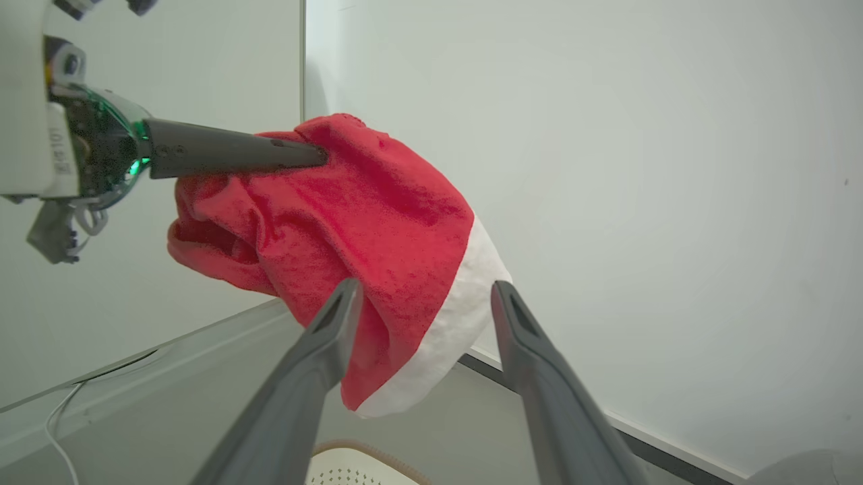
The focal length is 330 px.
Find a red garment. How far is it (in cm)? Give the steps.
Pixel: (364, 217)
Opposite edges: (259, 174), (464, 350)
Apparent size = sqrt((464 - 259)**2 + (350 - 174)**2) = 270 px
Physical size ~ 13.5 cm
Depth = focal length * physical size / apparent size = 330 * 13.5 / 270 = 16.5 cm
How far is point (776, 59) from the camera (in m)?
0.415
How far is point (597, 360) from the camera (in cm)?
69.8
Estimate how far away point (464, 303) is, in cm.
15.8
